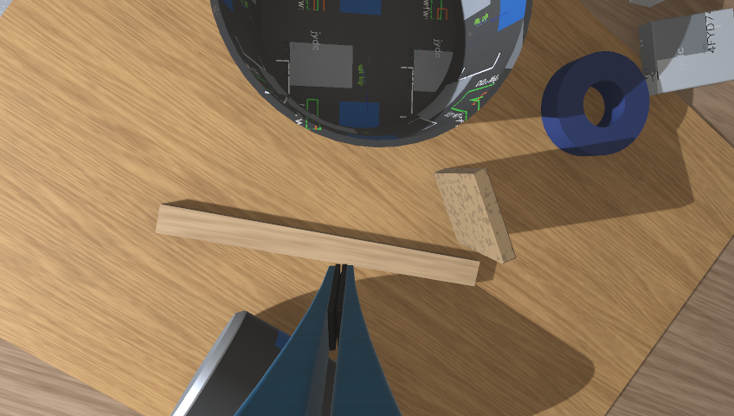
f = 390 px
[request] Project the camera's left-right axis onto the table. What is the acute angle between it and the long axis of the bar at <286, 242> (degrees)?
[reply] 12
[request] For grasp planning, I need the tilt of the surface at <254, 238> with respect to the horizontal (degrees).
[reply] 0
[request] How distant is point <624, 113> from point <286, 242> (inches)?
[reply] 10
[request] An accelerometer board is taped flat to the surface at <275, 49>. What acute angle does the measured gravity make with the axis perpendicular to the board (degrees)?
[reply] 0
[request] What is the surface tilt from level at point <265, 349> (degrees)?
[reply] 62
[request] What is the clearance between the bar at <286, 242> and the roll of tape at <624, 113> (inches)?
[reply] 4
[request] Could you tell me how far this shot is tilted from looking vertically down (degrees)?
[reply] 10
